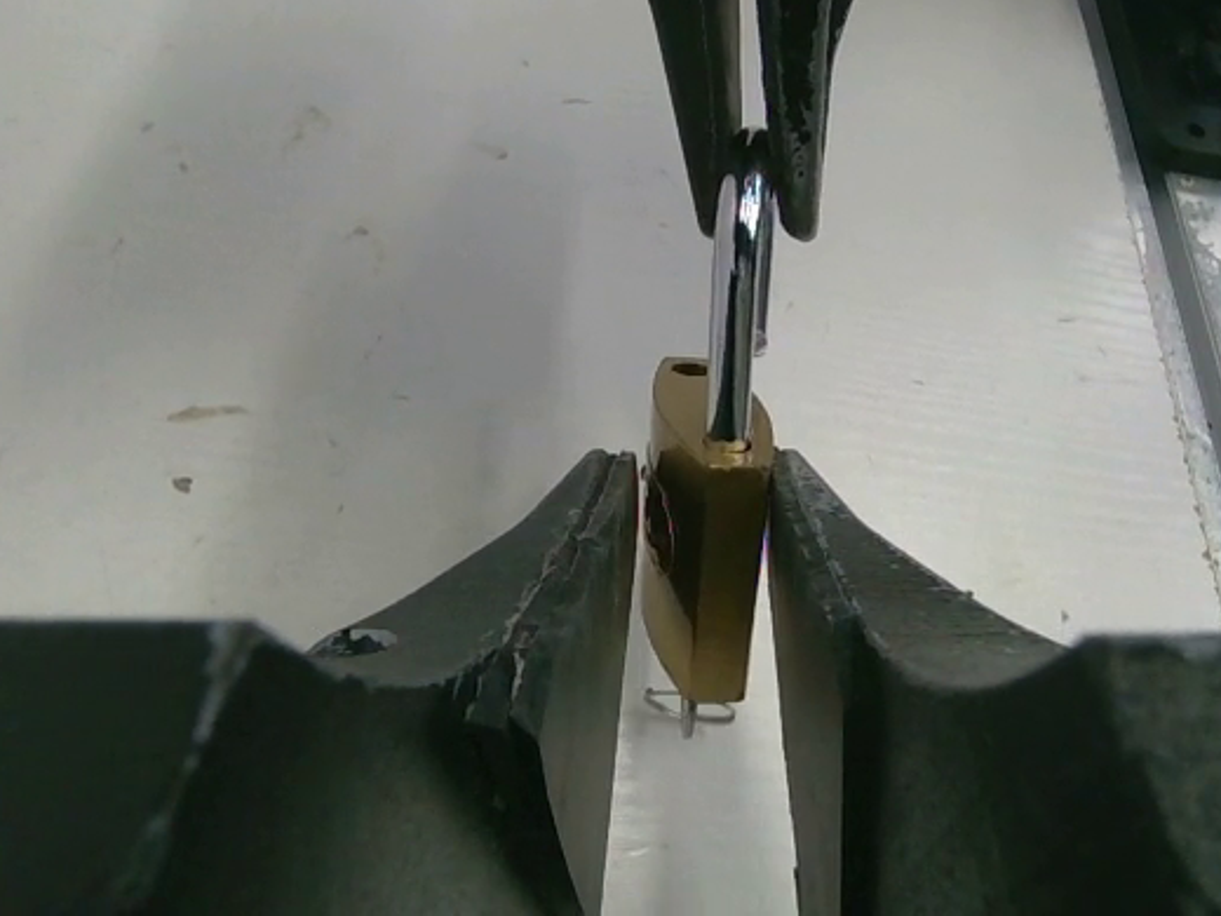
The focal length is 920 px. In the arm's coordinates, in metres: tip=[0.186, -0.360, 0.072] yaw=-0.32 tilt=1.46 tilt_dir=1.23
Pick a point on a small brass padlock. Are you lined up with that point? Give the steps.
Small brass padlock: at (710, 459)
Going straight down, the gripper lands at: (699, 473)
Error right in the picture ≈ -0.001 m
Error up in the picture ≈ -0.008 m
Picture right, in the arm's axes = (cos(yaw), sin(yaw)) = (cos(-0.32), sin(-0.32)) = (0.949, -0.315)
Picture up, in the arm's axes = (-sin(yaw), cos(yaw)) = (0.315, 0.949)
Move = error right × picture right + error up × picture up = -0.001 × (0.949, -0.315) + (-0.008) × (0.315, 0.949) = (-0.003, -0.007) m
Goal = tip + move = (0.186, -0.360) + (-0.003, -0.007) = (0.183, -0.367) m
Length of the move = √((-0.003)² + (-0.007)²) = 0.008 m
Lined up (within 0.02 m)? 0.008 < 0.02, so yes
